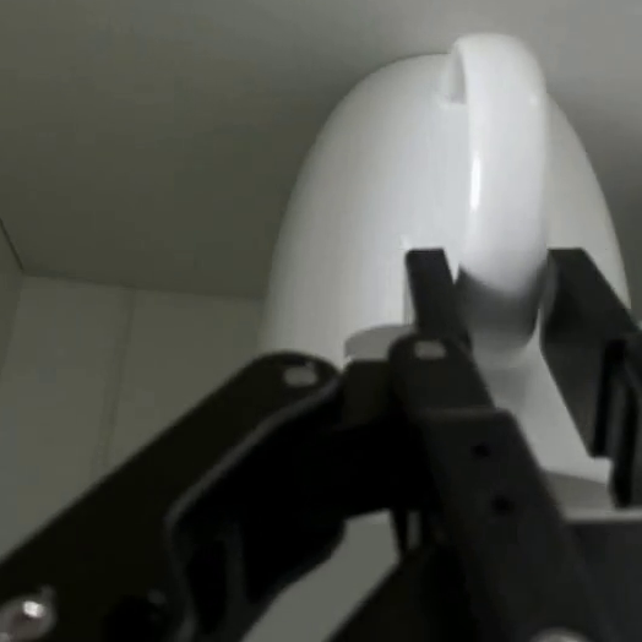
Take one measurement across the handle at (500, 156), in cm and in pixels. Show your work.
True size ≈ 6.5 cm
Edge pixels: (490, 34), (517, 359)
Size in pixels = sqrt((517 - 490)^2 + (359 - 34)^2) = 326 px
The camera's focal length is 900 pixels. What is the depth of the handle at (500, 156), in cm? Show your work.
Distance = focal length * true size / size in pixels = 900 * 6.5 / 326 = 17.9 cm
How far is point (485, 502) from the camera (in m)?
0.089
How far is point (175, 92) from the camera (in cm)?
25.9
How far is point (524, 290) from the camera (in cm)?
16.7
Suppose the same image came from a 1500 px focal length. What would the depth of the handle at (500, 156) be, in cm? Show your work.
Distance = focal length * true size / size in pixels = 1500 * 6.5 / 326 = 29.9 cm
